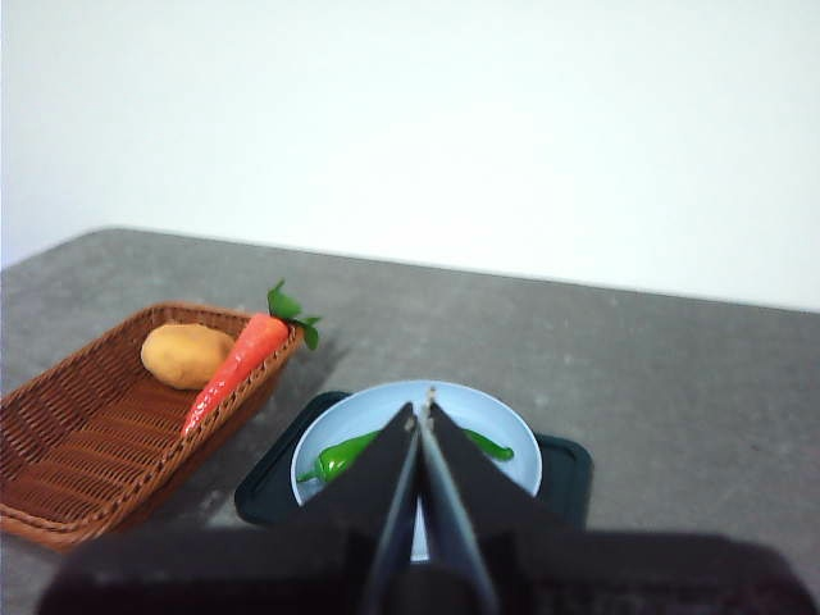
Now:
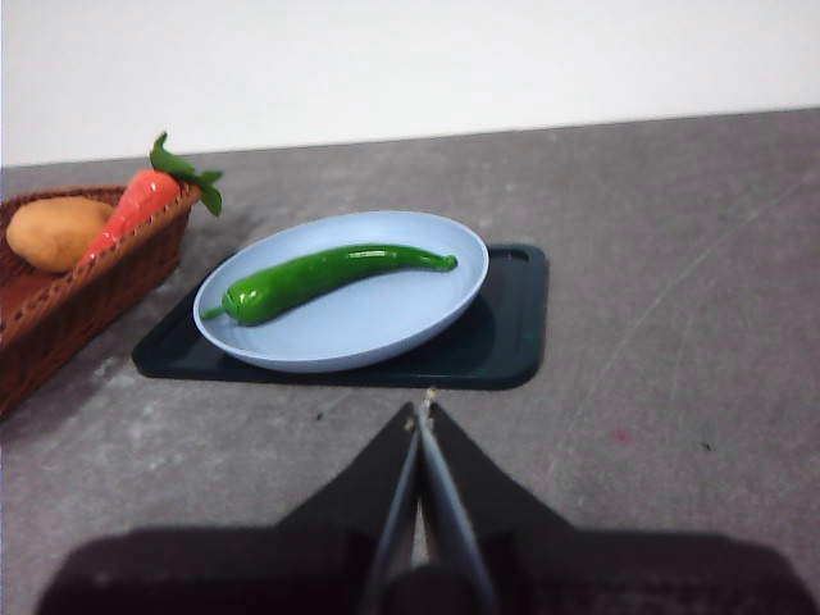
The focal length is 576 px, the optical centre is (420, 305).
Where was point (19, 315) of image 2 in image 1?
[160, 467]
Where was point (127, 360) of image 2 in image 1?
[229, 498]
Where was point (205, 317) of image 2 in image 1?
[300, 479]
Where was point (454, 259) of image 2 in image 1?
[510, 451]
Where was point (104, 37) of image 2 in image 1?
[231, 144]
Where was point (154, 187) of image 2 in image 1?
[268, 331]
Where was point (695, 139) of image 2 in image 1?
[745, 336]
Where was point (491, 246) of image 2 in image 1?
[543, 439]
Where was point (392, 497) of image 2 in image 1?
on the gripper
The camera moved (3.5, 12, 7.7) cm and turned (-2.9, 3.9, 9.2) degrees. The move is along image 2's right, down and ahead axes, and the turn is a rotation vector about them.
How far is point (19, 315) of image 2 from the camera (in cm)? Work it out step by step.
Same point in image 1: (160, 467)
Lens distortion: small
With the camera's turn undone = (160, 467) rotated by (2.9, -3.9, -9.2) degrees = (144, 484)
Shift in y = 484 - 315 = 169 px
Pixels from centre = 484 - 305 = 179 px
Depth = (focal length * move down - pixels from centre * move ahead) / shift = (576 * 12 - 179 * 7.7) / 169 = (6912 - 1378.3) / 169 = 5533.7 / 169 = 32.7 cm
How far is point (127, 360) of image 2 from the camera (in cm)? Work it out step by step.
Same point in image 1: (229, 498)
Lens distortion: small
With the camera's turn undone = (229, 498) rotated by (2.9, -3.9, -9.2) degrees = (220, 501)
Shift in y = 501 - 360 = 141 px
Pixels from centre = 501 - 305 = 196 px
Depth = (focal length * move down - pixels from centre * move ahead) / shift = (576 * 12 - 196 * 7.7) / 141 = (6912 - 1509.2) / 141 = 5402.8 / 141 = 38.3 cm
